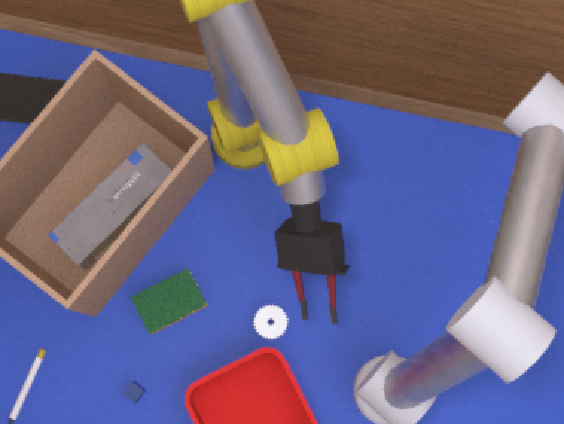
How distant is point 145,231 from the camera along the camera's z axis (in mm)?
1357

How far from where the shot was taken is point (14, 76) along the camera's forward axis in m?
1.523

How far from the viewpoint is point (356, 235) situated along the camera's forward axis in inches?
59.22

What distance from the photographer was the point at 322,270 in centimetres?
130.1

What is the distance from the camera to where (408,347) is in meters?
1.478

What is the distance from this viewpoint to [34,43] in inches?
60.68

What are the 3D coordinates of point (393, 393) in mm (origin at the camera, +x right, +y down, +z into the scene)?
(156, 253, 1301)

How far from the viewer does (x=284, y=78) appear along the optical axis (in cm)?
116.7

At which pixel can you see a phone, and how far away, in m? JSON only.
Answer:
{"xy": [9, 95], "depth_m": 1.518}

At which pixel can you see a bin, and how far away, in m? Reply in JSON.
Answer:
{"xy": [252, 417], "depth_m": 1.452}

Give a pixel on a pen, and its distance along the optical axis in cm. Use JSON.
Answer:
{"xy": [26, 387], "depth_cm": 144.4}

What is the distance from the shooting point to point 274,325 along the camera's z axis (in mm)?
1455
